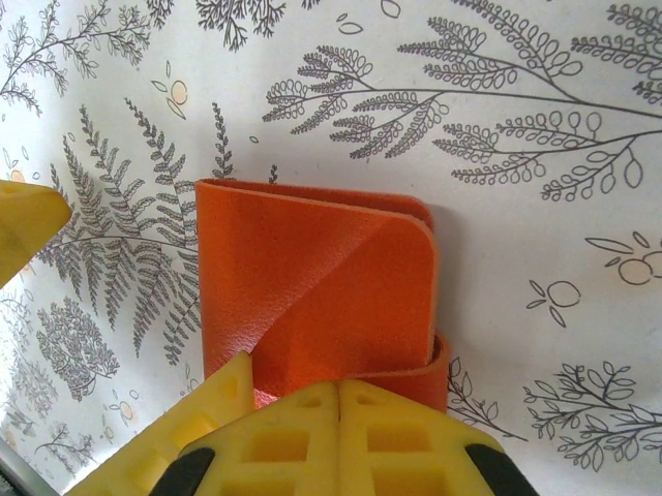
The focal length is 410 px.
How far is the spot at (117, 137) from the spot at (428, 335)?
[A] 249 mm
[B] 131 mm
B

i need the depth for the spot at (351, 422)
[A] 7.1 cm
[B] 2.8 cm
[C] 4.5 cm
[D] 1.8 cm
A

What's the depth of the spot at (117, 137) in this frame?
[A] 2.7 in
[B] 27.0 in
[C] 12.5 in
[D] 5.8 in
D

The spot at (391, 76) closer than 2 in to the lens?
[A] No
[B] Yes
A

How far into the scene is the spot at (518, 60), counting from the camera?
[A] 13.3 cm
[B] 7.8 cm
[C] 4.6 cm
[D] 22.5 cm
B

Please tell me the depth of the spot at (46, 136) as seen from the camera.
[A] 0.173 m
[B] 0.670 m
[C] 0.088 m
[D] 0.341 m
A

